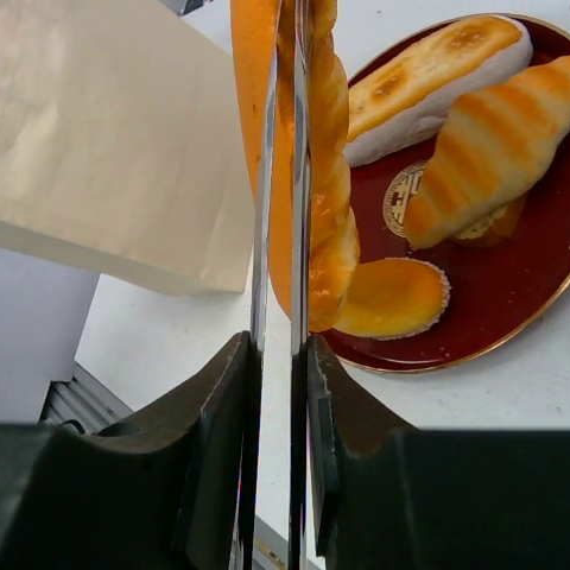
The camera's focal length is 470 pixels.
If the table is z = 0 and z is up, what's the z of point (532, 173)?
~5.0 cm

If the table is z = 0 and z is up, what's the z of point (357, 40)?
~0.0 cm

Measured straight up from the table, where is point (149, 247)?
~12.8 cm

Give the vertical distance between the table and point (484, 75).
~3.7 cm

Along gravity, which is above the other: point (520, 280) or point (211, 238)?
point (211, 238)

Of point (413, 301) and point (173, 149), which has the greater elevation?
point (173, 149)

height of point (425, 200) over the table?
~6.5 cm

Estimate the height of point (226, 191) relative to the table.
~5.2 cm

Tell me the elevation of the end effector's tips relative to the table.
~22.9 cm

